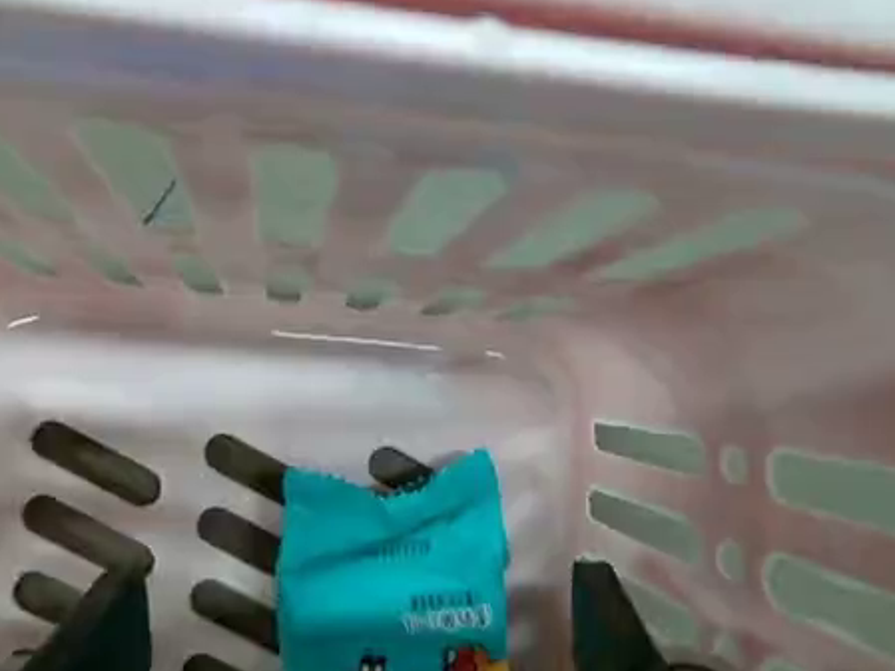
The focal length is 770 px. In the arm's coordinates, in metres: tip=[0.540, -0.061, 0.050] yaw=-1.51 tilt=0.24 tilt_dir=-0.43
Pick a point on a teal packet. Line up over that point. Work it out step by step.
Teal packet: pixel (393, 616)
Spot straight below the gripper: (363, 558)
Gap right in the picture: about 0.006 m
Gap up in the picture: about -0.011 m
Picture right, in the arm's axes = (cos(yaw), sin(yaw)) = (cos(-1.51), sin(-1.51)) = (0.061, -0.998)
Picture up, in the arm's axes = (-sin(yaw), cos(yaw)) = (0.998, 0.061)
Move = gap right * picture right + gap up * picture up = 0.006 * (0.061, -0.998) + (-0.011) * (0.998, 0.061) = (-0.011, -0.007) m
New position = tip + move = (0.540, -0.061) + (-0.011, -0.007) = (0.529, -0.068) m
Length of the move = sqrt((-0.011)^2 + (-0.007)^2) = 0.013 m
Already lined up (within 0.02 m)? 0.013 < 0.02, so yes
